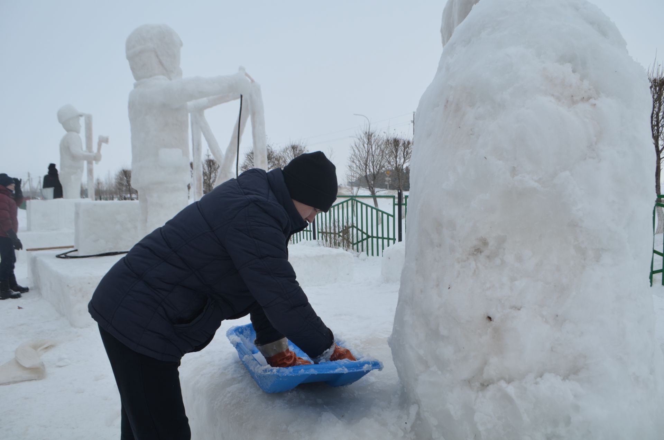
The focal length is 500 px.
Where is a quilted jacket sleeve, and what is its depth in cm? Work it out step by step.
Pixel: (274, 277)
Opposite edges: (241, 212), (315, 355)
Apparent size = sqrt((315 - 241)^2 + (355 - 212)^2) = 161 px
Real size ≈ 53.9 cm
Distance = focal length * real size / apparent size = 500 * 53.9 / 161 = 167.4 cm
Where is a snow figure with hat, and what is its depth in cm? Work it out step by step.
Pixel: (165, 120)
Opposite edges: (157, 226), (169, 26)
Apparent size = sqrt((169 - 157)^2 + (226 - 26)^2) = 200 px
Real size ≈ 180.9 cm
Distance = focal length * real size / apparent size = 500 * 180.9 / 200 = 452.2 cm
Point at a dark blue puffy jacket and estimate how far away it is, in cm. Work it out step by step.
Pixel: (213, 274)
Opposite edges: (95, 320), (305, 227)
Apparent size = sqrt((305 - 95)^2 + (320 - 227)^2) = 230 px
Real size ≈ 78.4 cm
Distance = focal length * real size / apparent size = 500 * 78.4 / 230 = 170.4 cm
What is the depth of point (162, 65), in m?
4.590
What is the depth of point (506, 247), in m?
1.520
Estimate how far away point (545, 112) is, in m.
1.486
